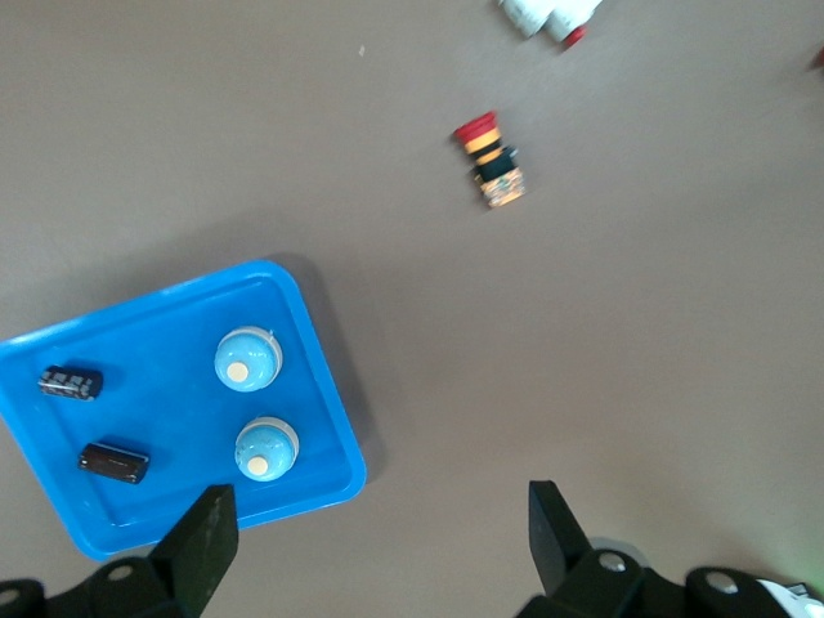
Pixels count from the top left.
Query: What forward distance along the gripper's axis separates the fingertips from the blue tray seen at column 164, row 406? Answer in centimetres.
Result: 35.5 cm
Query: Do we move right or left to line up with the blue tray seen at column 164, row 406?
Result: Left
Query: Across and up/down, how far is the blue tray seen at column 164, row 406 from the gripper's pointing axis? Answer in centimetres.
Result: Left: 25.1 cm; down: 8.2 cm
